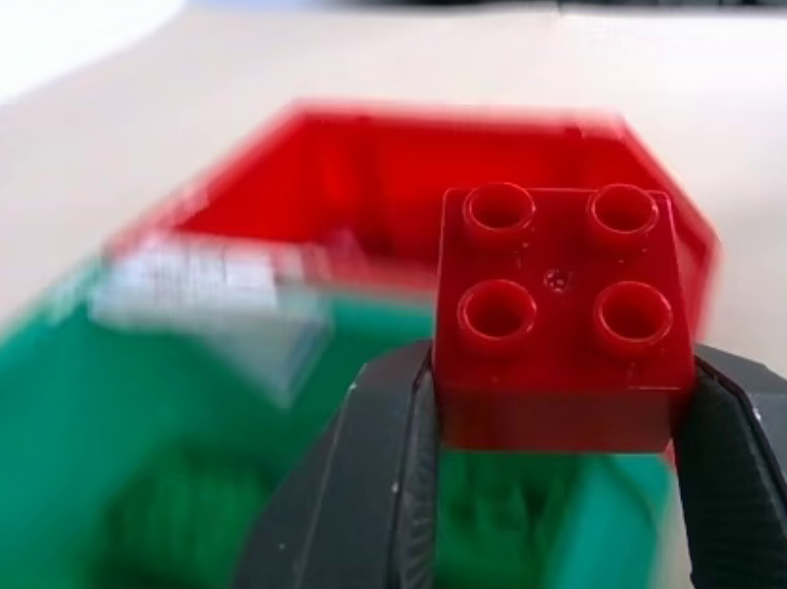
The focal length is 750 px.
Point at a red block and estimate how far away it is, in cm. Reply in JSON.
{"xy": [565, 350], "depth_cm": 9.3}
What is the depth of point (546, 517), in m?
0.189
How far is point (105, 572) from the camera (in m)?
0.200
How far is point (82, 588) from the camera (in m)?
0.197
